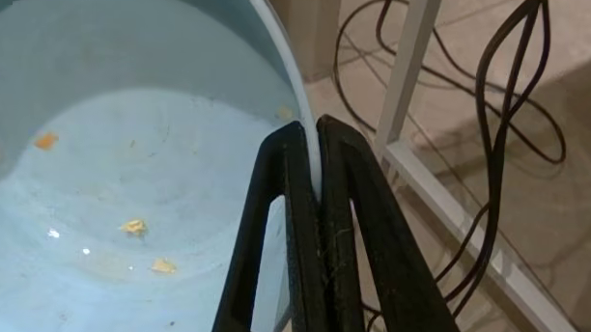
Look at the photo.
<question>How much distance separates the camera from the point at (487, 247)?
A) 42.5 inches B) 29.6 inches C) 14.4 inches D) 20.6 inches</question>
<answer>D</answer>
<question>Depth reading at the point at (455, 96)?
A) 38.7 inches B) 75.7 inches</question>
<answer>A</answer>
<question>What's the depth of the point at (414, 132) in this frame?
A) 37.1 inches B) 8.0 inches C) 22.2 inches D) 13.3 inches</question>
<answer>A</answer>
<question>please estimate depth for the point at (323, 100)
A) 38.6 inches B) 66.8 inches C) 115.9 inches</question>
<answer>A</answer>
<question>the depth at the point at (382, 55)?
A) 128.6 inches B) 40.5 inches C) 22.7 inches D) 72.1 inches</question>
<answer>B</answer>
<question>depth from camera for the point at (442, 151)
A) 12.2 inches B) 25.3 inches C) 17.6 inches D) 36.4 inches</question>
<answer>D</answer>
